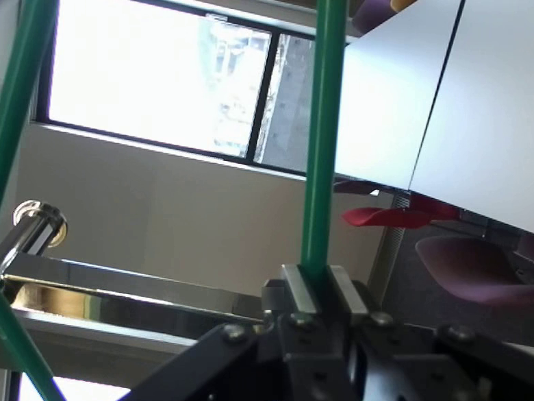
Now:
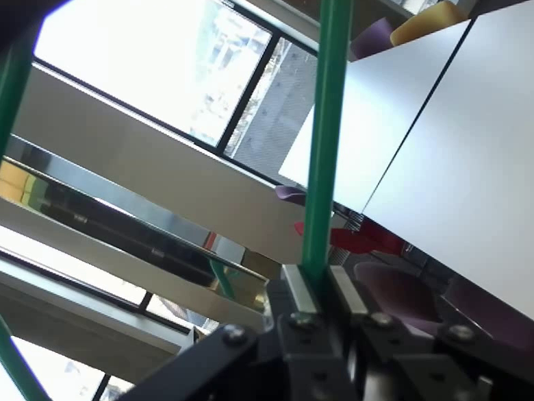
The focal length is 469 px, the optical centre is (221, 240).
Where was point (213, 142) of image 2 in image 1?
[241, 150]
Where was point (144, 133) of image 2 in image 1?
[173, 162]
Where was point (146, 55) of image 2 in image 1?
[156, 88]
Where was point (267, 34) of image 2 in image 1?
[266, 34]
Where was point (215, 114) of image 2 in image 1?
[234, 120]
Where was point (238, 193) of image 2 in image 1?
[277, 195]
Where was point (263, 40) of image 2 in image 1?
[263, 36]
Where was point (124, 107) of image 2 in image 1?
[148, 143]
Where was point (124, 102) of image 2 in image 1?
[146, 138]
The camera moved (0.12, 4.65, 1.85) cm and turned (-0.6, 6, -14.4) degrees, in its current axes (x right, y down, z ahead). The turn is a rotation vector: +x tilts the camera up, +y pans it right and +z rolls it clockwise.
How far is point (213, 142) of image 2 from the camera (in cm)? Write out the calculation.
Same point in image 1: (241, 150)
Lens distortion: small
Without the rotation = (241, 150) rotated by (0.6, -6, 14.4) degrees = (215, 147)
Shift in y = 147 - 142 = 5 px, too small to triangulate
Depth ~ 341.6 cm
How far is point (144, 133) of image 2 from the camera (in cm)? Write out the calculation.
Same point in image 1: (173, 162)
Lens distortion: small
Without the rotation = (173, 162) rotated by (0.6, -6, 14.4) degrees = (145, 140)
Shift in y = 140 - 133 = 7 px, too small to triangulate
Depth ~ 316.3 cm
